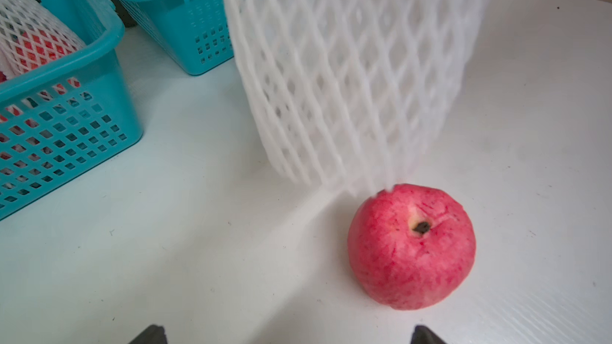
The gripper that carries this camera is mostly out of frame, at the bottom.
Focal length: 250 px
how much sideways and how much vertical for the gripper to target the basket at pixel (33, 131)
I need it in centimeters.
Left: 20.0cm, then up: 4.3cm
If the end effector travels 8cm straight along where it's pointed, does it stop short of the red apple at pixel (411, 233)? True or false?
False
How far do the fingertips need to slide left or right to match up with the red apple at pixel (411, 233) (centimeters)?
Right: 7.1cm
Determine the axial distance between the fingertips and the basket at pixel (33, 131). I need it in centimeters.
13.4cm
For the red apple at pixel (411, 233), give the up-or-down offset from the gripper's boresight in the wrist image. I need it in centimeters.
Up: 0.7cm
